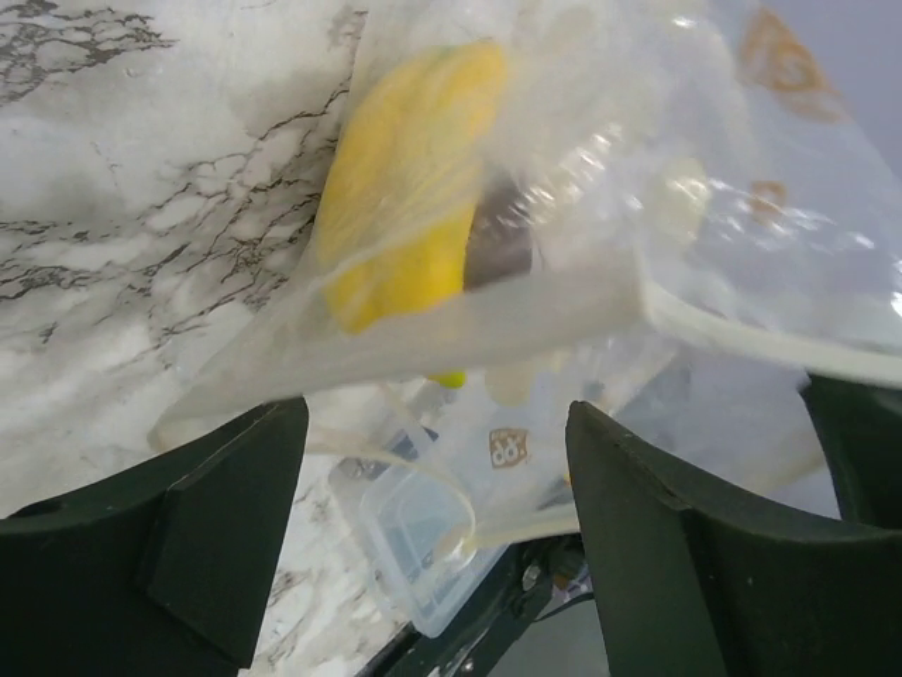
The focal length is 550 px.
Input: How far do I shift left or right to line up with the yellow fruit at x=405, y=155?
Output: Left by 0.5 in
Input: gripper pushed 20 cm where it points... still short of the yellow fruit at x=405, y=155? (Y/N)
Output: N
